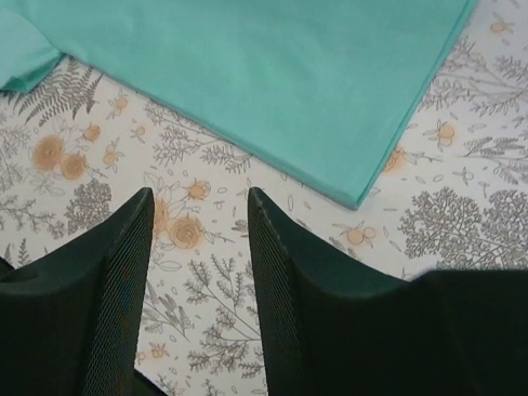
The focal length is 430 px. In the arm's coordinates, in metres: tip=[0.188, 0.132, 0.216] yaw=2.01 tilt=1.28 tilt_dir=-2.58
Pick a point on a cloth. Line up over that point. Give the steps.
Cloth: at (291, 11)
Going straight down, the gripper lands at: (300, 261)
Offset right in the image ≈ 0.011 m, ignoring height (the point only appears left of the landing spot because of the viewpoint)
Offset up in the image ≈ 0.232 m
Image right, in the arm's axes = (cos(yaw), sin(yaw)) = (cos(2.01), sin(2.01)) = (-0.425, 0.905)
Image up, in the arm's axes = (-sin(yaw), cos(yaw)) = (-0.905, -0.425)
Move = offset right × image right + offset up × image up = 0.011 × (-0.425, 0.905) + 0.232 × (-0.905, -0.425) = (-0.215, -0.089) m
Target = tip + move = (0.188, 0.132) + (-0.215, -0.089) = (-0.027, 0.043) m
Length of the move = √((-0.215)² + (-0.089)²) = 0.233 m
Lined up before moving (within 0.02 m)? 0.233 ≥ 0.02, so no
